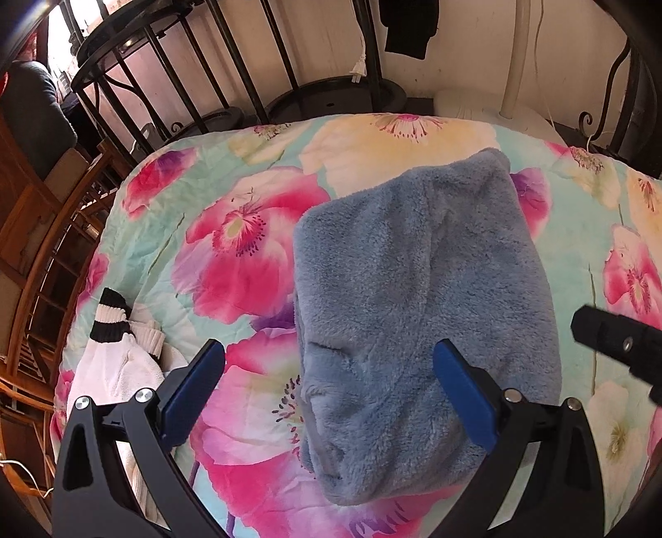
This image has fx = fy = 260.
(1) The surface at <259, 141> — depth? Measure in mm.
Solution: Approx. 347 millimetres.
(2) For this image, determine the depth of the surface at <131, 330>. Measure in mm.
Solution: Approx. 215 millimetres.
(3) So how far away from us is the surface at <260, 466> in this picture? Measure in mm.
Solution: Approx. 157 millimetres.
